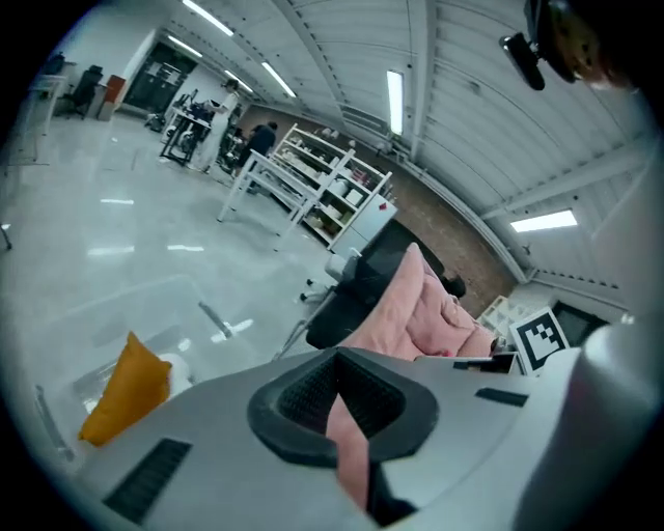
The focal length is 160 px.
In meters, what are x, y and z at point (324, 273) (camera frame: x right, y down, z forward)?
(-0.131, 0.054, 2.118)

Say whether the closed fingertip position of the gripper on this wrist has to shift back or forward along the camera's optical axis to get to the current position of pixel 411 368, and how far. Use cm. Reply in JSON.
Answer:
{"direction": "back", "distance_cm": 3.5}

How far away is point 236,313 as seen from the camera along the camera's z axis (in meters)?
0.814

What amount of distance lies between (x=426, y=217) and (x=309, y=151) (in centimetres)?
304.8

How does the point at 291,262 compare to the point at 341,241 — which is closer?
the point at 291,262

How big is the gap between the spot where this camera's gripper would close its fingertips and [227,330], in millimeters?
558

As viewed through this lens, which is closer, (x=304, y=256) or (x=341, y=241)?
(x=304, y=256)

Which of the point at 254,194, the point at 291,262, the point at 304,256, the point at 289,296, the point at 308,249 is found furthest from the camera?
the point at 254,194

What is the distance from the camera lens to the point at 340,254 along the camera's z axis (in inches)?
123.00

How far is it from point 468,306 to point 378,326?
156.39 inches

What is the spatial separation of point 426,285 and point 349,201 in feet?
9.331

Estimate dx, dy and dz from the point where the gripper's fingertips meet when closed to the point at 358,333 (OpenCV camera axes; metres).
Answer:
(0.044, 0.083, 0.206)

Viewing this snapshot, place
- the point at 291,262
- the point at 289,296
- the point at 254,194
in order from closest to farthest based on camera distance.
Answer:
the point at 289,296
the point at 291,262
the point at 254,194

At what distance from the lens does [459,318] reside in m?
0.473

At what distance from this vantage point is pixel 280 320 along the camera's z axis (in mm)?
1008

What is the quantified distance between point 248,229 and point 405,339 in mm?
1852

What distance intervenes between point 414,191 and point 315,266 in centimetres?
272.3

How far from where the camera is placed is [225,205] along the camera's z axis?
1.305m

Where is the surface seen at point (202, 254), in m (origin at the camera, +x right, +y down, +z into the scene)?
(-0.948, -0.107, 0.939)

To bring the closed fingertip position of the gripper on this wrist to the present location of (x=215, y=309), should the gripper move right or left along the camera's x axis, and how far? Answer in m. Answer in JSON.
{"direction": "left", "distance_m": 0.666}

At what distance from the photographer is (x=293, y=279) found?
1516mm

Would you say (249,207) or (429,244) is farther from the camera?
(429,244)

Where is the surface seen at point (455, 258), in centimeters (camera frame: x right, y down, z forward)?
(261.4, -22.8, 285.9)

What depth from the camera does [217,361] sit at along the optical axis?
373 mm

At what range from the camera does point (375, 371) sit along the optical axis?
7.2cm

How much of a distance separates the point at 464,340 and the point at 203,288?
134.4 cm

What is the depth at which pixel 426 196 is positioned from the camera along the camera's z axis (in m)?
2.907
